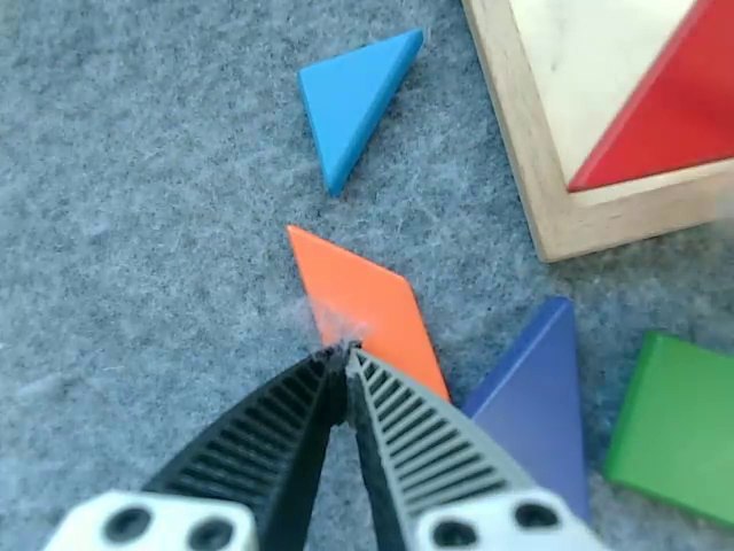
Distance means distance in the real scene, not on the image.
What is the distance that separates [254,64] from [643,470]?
0.143 metres

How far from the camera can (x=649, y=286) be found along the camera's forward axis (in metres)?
0.127

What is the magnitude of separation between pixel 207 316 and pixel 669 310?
0.389 feet

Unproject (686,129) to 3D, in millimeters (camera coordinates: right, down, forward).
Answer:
(74, -34, 120)

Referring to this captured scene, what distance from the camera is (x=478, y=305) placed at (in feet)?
0.435

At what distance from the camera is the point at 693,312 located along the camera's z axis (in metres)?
0.125

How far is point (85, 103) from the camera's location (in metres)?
0.156

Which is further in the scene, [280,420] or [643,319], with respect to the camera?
[643,319]

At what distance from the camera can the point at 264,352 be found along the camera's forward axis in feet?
0.461

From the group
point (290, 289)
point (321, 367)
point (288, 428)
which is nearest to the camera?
point (288, 428)

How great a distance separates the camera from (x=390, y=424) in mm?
95

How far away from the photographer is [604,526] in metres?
0.123

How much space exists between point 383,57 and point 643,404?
0.339 feet

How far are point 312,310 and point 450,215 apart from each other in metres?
0.044

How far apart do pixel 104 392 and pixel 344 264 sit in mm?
79

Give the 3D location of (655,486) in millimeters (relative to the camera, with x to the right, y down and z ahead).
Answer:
(63, 46, 113)

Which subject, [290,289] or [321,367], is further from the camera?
[290,289]

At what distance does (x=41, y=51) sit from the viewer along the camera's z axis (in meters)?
0.160

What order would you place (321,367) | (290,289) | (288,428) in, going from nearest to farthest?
1. (288,428)
2. (321,367)
3. (290,289)

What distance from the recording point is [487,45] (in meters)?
0.129

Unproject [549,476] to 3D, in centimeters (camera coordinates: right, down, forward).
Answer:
(4.0, 4.5, 11.5)

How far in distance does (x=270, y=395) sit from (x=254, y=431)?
0.034 ft

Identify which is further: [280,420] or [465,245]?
[465,245]
